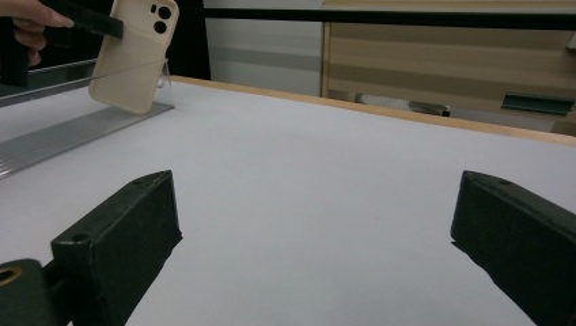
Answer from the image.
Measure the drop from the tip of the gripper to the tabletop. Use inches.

3.8 inches.

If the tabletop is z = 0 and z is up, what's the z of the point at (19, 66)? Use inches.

3.5 inches.

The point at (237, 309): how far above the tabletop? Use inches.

0.0 inches.

